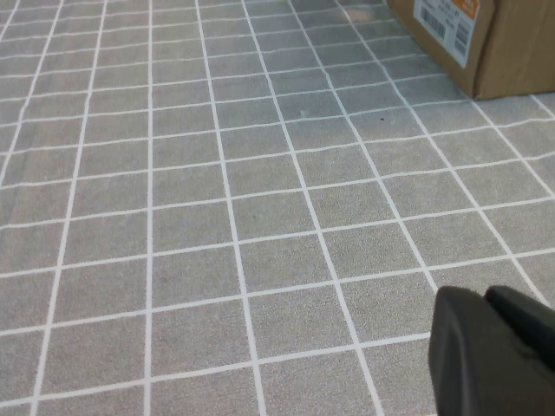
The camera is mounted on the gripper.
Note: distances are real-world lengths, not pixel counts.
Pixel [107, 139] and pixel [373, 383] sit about 0.26 m from each other.
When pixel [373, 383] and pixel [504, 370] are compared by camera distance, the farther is pixel [373, 383].
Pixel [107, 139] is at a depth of 0.38 m.
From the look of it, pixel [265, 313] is 0.26 m from the camera.
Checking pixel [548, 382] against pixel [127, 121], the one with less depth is pixel [548, 382].
